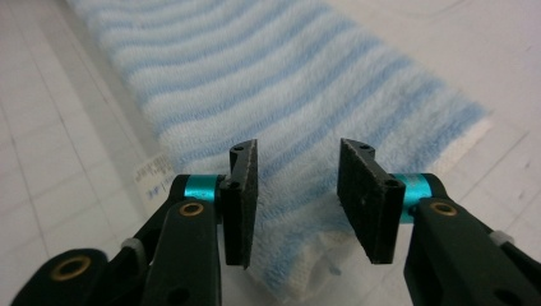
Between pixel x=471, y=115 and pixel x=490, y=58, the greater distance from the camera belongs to pixel x=490, y=58.
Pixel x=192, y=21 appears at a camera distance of 7.1 inches.
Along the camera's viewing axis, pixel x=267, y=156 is 4.6 inches out.
